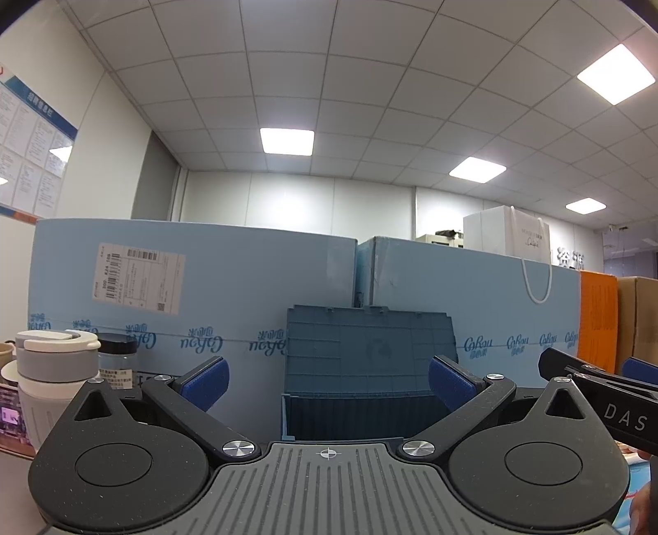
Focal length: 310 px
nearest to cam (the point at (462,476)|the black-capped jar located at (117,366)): the point at (462,476)
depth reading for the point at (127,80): 175 centimeters
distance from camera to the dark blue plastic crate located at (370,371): 32 centimeters
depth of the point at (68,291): 29 centimeters
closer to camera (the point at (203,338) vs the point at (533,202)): the point at (203,338)
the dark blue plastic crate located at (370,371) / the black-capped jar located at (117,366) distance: 27 centimeters
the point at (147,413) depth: 8 centimeters
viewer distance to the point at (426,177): 382 centimeters
